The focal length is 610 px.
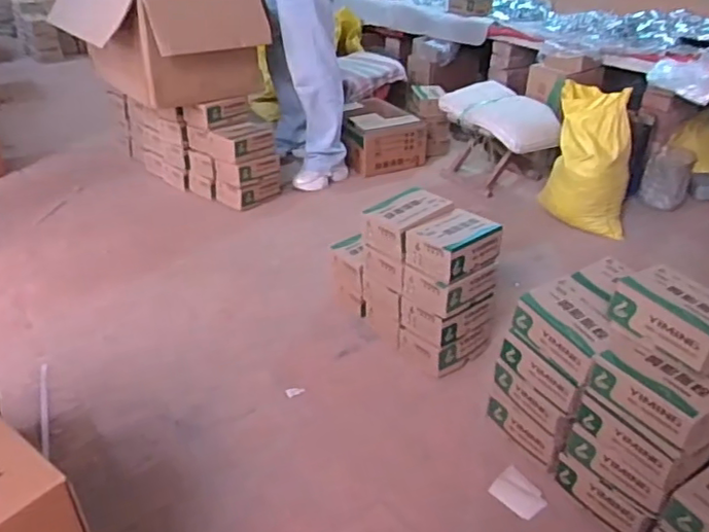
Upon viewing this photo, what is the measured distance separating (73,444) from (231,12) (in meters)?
1.351

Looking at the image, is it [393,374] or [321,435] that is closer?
[321,435]

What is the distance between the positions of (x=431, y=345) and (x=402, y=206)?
0.333 meters

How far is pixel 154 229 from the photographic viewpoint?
1964 mm

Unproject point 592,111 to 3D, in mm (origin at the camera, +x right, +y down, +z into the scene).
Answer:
(751, -488, 1877)

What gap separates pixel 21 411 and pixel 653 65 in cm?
217.7

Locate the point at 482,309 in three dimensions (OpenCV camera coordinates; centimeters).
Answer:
(31.0, 10.5, 146.1)

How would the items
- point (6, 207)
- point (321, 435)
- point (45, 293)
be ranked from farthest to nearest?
point (6, 207) → point (45, 293) → point (321, 435)

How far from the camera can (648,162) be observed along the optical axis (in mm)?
2230

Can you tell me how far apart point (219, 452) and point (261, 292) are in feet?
1.839

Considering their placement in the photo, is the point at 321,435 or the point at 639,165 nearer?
the point at 321,435

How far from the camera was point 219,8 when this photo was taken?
1.895 m

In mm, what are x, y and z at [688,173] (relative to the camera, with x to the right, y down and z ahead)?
(1289, -357, 2278)

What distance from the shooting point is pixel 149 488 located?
1148 mm

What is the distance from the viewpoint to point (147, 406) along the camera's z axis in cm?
134.2

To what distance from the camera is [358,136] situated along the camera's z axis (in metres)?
2.385

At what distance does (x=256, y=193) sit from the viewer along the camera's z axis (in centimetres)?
213.0

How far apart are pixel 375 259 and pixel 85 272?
2.898ft

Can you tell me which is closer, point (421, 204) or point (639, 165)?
point (421, 204)

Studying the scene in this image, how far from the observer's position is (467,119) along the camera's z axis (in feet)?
7.252

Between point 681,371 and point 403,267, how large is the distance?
1.996ft

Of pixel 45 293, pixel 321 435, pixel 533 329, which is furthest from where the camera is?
pixel 45 293

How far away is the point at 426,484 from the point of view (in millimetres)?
1166
